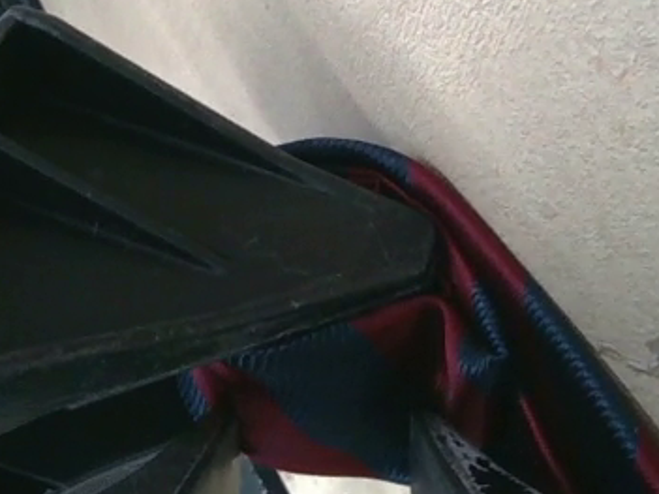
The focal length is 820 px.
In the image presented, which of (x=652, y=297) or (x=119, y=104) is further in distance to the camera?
(x=119, y=104)

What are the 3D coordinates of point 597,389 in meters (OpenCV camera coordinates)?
(0.039, 0.020, 0.118)

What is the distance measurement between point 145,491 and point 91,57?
0.072 meters

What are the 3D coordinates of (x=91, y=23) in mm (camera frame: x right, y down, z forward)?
(-104, -98, 354)

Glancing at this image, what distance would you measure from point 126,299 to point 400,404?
5.2 centimetres

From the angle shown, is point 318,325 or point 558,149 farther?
point 318,325

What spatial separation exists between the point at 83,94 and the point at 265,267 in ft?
0.144

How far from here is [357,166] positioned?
0.156 meters

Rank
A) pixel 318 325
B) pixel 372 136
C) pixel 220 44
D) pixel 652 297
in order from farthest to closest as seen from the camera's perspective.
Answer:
pixel 220 44
pixel 372 136
pixel 318 325
pixel 652 297

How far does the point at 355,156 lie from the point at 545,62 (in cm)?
5.4

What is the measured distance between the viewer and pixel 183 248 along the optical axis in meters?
0.128

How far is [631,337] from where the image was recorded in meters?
0.113

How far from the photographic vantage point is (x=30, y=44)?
13.5 cm

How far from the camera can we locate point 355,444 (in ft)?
0.490

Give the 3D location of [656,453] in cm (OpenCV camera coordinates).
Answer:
(4.5, 2.8, 11.2)

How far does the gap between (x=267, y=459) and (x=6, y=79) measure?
8.1 centimetres

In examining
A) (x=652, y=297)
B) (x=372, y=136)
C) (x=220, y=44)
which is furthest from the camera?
(x=220, y=44)

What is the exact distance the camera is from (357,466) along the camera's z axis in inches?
5.98

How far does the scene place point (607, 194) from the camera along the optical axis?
0.353 feet

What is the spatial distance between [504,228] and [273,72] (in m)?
0.085

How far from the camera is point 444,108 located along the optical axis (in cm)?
13.5

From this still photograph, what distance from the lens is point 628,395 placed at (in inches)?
4.63

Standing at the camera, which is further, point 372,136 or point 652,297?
point 372,136
